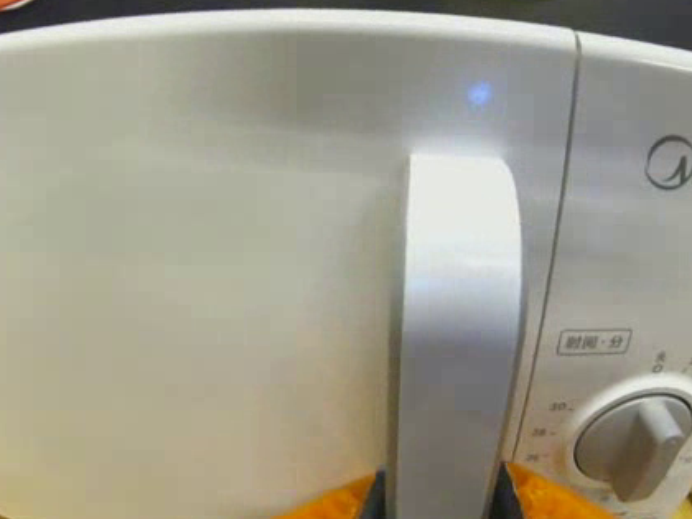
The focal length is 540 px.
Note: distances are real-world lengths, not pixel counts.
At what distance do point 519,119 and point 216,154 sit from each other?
0.066 m

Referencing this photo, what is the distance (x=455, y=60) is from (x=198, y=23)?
0.057 metres

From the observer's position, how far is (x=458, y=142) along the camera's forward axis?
0.342ft

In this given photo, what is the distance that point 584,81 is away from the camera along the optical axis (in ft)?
0.320

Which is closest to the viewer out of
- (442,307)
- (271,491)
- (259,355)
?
(442,307)

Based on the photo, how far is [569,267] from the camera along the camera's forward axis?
11.4 centimetres

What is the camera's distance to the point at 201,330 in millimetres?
130

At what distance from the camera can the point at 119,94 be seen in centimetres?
11.0

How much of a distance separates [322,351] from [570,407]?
0.230 feet

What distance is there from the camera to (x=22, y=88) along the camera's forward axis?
113 millimetres

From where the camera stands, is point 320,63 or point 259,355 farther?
point 259,355

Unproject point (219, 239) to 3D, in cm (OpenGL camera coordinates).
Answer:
(-2.9, 0.5, -11.9)

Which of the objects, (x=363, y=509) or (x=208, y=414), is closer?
(x=363, y=509)

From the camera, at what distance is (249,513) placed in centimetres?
15.7

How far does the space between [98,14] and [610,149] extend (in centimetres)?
63.0

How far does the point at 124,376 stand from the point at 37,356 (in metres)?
0.035

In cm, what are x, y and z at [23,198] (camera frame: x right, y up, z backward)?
(-8.9, 1.7, -12.4)

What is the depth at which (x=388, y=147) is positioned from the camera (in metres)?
0.106

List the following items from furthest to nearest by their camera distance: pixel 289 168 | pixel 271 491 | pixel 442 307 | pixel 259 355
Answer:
pixel 271 491 → pixel 259 355 → pixel 289 168 → pixel 442 307

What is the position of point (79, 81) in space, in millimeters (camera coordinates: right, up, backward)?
(-66, 47, -110)

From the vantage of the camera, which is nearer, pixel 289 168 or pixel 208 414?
pixel 289 168

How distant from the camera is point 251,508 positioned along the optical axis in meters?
0.156

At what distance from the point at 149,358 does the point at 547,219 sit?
0.362 feet
